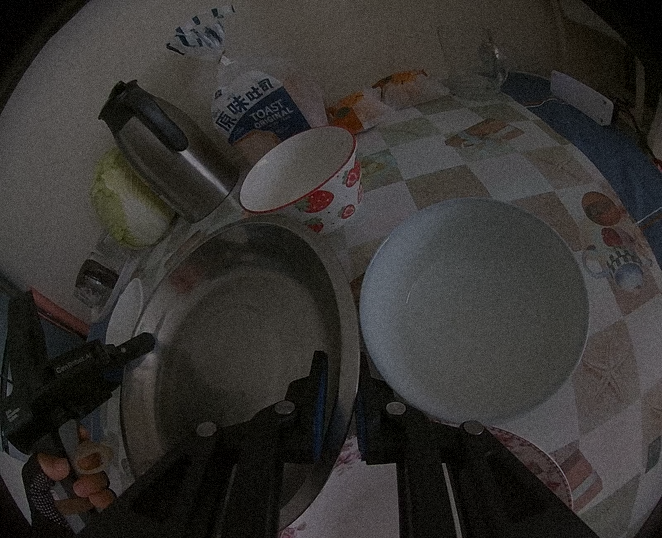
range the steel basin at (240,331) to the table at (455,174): 229 millimetres
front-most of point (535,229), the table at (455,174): Point (535,229)
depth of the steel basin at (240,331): 177 millimetres
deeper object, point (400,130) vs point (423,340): Point (400,130)
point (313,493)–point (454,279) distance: 130 millimetres
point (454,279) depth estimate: 136 millimetres
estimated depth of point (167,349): 203 millimetres
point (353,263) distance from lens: 200 millimetres
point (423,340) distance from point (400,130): 265 millimetres
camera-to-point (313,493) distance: 75 millimetres
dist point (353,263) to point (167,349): 194 millimetres
